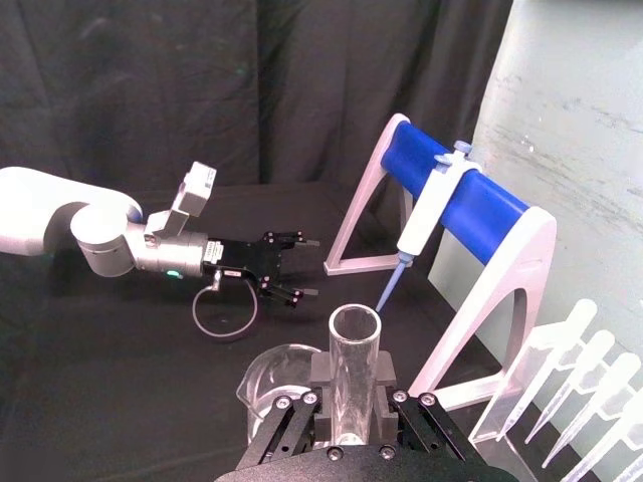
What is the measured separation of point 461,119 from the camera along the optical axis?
0.86m

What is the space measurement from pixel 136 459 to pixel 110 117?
0.62m

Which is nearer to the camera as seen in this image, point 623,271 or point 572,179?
point 623,271

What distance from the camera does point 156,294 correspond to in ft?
1.97

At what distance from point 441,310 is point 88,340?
52.1cm

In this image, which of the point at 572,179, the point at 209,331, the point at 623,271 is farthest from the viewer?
the point at 572,179

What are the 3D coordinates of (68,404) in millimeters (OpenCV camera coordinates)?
(-285, 184, 444)

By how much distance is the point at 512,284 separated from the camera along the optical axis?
0.38m

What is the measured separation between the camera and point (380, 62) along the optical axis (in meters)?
0.82

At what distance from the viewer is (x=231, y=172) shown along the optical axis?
0.90 m

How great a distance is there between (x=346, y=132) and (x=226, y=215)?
33.6 centimetres

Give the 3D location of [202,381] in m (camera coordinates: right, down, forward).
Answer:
(-0.146, 0.173, 0.487)

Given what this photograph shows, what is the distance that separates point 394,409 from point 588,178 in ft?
2.42

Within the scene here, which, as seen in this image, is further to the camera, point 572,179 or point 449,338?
point 572,179

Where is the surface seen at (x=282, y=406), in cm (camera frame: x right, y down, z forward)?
(-1.3, 5.5, 13.1)

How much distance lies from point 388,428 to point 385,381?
0.052 ft

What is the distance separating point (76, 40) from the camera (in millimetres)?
671

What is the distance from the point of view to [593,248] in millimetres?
707

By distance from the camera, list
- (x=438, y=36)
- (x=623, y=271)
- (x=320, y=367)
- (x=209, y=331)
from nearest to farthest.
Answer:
(x=320, y=367), (x=209, y=331), (x=623, y=271), (x=438, y=36)

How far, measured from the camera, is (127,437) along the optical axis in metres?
0.42

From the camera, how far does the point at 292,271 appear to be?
2.253 feet

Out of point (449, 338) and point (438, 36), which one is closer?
point (449, 338)

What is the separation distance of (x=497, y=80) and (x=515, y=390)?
70.3cm
